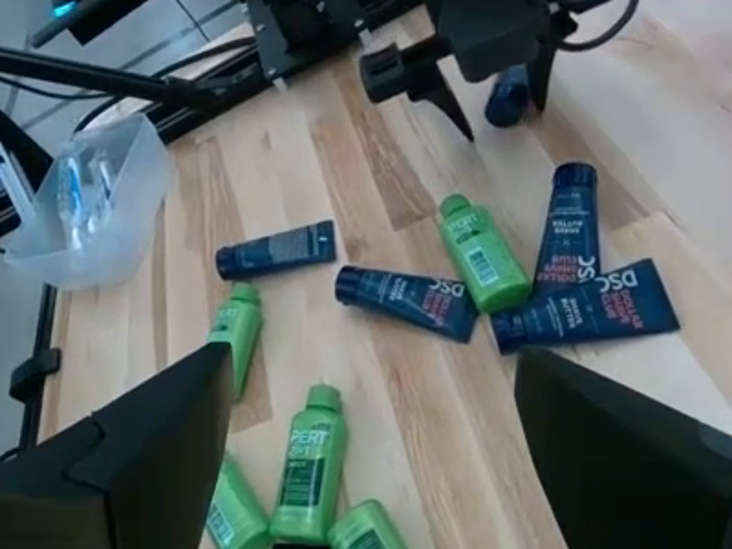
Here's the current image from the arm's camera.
In pixel coordinates, is x of the dark navy tube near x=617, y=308 minus x of the green bottle near x=312, y=473 negative or positive? Positive
Someone directly behind the camera, looking where it looks, wants to face the dark navy tube. Should they turn left or right? Right
